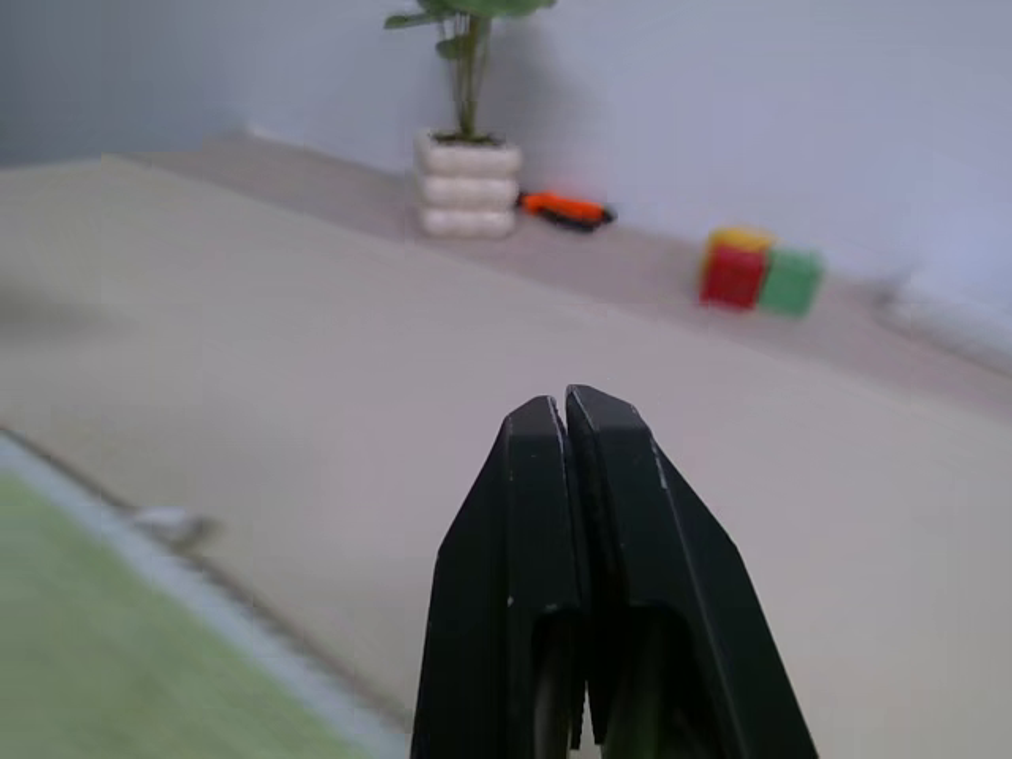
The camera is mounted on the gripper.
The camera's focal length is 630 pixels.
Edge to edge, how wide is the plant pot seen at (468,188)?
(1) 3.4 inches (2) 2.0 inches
(1)
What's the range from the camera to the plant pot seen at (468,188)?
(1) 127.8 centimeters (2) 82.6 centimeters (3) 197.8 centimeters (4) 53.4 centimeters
(4)
